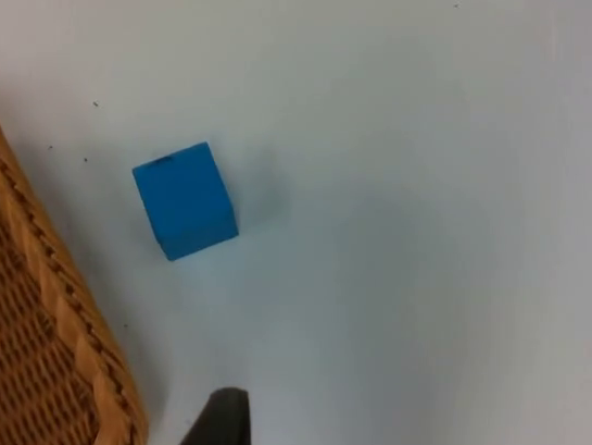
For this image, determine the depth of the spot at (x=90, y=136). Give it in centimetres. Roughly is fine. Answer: Close to 47cm.
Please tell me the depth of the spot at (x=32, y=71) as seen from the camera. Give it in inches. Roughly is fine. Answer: It's about 19in away.
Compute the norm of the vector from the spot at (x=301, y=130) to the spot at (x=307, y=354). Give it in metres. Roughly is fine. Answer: approx 0.16m
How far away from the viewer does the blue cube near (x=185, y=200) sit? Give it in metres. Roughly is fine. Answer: That's 0.40m.
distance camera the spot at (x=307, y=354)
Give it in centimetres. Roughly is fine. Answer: It's about 42cm away.
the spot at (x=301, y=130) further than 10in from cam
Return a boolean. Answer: true
